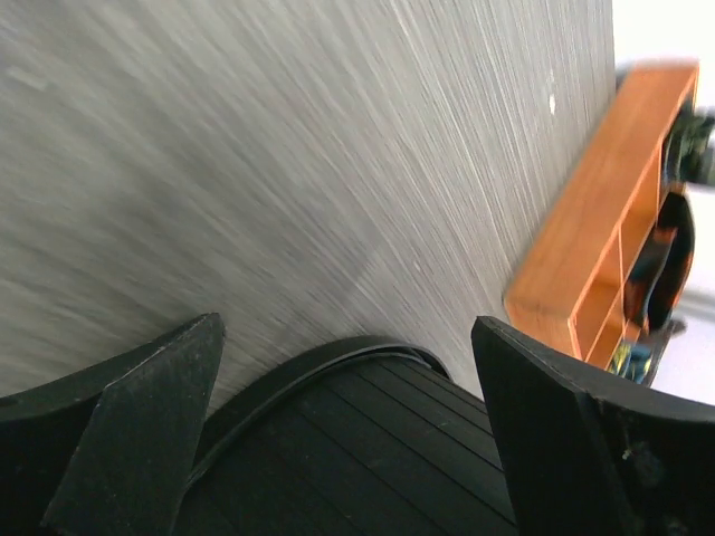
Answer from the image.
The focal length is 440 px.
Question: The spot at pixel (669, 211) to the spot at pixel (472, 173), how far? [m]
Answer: Just about 0.269 m.

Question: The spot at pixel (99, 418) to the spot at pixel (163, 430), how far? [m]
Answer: Just about 0.029 m.

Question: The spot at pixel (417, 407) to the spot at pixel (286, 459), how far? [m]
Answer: Just about 0.052 m.

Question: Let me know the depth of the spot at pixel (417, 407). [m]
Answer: Looks like 0.168 m.

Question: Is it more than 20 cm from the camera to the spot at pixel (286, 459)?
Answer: No

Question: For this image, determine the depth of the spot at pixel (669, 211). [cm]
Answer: 39.7 cm, roughly.

